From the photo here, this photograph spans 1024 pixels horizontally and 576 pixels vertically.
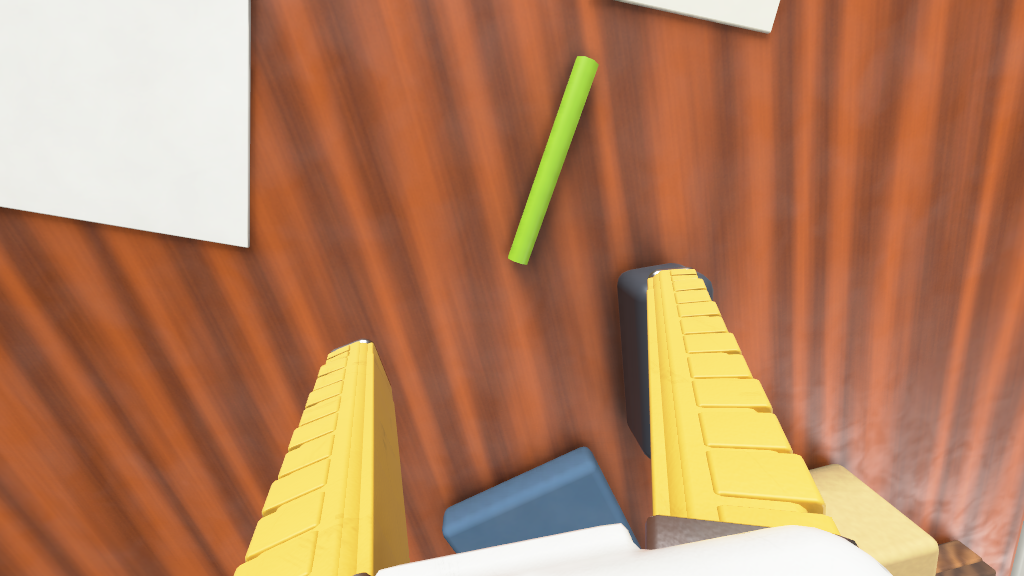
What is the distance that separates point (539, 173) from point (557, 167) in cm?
1.3

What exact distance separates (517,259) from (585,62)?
135 mm

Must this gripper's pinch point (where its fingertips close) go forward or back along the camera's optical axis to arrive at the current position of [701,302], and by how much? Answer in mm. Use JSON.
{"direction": "back", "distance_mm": 50}

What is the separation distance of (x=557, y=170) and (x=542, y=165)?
0.43 inches

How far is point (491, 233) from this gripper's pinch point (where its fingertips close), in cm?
12.6

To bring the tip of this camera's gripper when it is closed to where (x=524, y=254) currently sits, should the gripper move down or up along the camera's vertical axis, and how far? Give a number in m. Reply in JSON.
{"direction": "up", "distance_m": 0.044}

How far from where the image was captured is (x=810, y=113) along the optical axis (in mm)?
270

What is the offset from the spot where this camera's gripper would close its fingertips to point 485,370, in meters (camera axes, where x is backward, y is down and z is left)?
(-0.141, 0.049, 0.023)

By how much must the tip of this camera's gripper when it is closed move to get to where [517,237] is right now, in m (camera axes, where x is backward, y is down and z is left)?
(-0.099, -0.057, -0.003)

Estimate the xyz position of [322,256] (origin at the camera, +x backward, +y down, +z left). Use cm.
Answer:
(-27.1, -2.3, 14.0)

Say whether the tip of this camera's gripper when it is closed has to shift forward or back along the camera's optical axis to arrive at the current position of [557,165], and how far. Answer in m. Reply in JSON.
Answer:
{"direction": "forward", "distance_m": 0.084}

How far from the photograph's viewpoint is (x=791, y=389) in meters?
0.340

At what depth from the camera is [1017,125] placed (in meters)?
0.286

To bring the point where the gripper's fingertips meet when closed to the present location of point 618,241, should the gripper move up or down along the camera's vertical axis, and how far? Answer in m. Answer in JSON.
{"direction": "up", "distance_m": 0.056}

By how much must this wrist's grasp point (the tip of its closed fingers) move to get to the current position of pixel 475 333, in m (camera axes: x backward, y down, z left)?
(-0.131, 0.017, 0.030)

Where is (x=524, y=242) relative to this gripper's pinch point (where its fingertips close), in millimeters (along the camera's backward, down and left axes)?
(-97, -53, -8)

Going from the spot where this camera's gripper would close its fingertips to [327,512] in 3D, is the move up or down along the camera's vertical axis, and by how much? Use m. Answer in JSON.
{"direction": "down", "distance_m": 0.024}

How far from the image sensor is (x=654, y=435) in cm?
7.4

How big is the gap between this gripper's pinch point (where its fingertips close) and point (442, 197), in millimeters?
140

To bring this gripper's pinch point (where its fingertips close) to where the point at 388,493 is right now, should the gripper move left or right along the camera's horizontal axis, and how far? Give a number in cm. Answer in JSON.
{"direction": "left", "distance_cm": 3.1}
